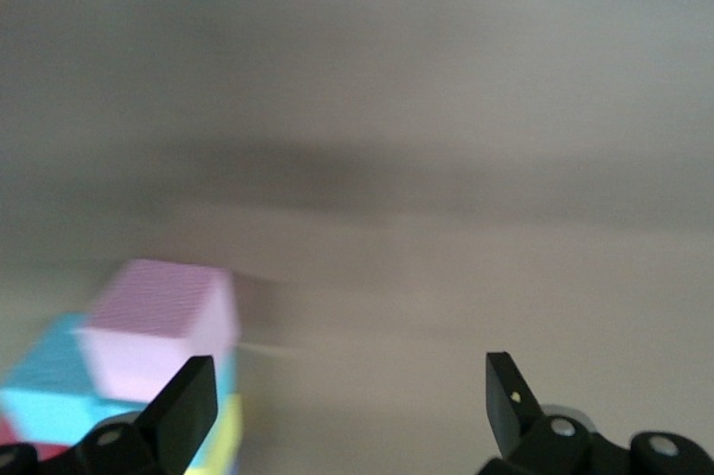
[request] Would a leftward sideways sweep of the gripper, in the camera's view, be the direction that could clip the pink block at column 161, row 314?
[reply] Yes.
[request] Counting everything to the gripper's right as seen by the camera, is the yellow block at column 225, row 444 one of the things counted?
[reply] No.
